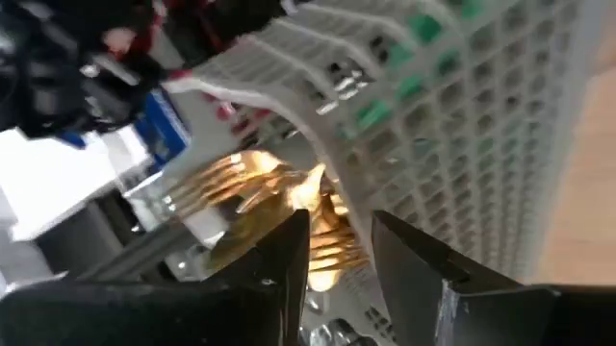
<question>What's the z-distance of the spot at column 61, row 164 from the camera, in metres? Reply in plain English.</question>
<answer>Estimated at 2.56m.</answer>
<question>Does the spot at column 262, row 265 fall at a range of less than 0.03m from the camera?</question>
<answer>no</answer>
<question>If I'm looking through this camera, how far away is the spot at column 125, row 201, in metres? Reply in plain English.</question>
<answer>3.21m.</answer>
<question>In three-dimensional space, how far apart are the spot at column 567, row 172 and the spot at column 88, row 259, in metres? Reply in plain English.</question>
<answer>Best guess: 3.70m.</answer>
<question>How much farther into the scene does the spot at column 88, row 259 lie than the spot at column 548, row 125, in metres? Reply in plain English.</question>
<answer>2.82m behind.</answer>
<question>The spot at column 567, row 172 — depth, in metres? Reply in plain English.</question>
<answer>Around 0.19m.</answer>
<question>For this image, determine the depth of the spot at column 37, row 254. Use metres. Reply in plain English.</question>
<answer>2.91m from the camera.</answer>
